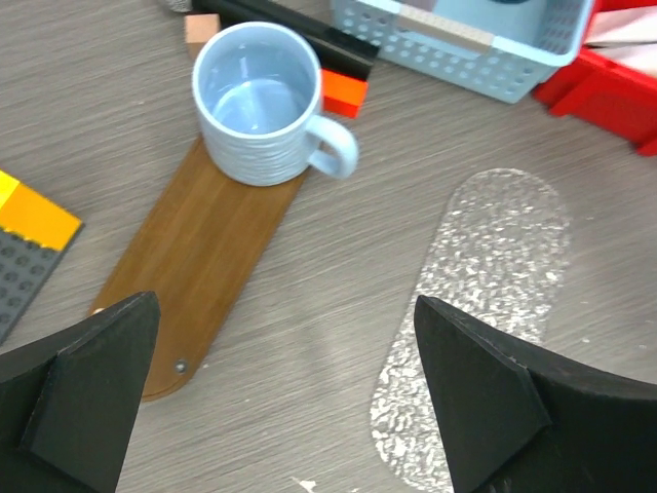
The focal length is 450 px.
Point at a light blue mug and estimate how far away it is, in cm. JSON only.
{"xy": [258, 79], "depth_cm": 38.7}
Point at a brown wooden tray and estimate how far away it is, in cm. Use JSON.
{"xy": [206, 231], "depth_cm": 37.5}
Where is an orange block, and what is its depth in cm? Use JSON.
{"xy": [345, 89], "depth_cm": 40.5}
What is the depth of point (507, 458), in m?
0.085
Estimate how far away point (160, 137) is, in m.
0.420
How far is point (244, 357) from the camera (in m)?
0.378
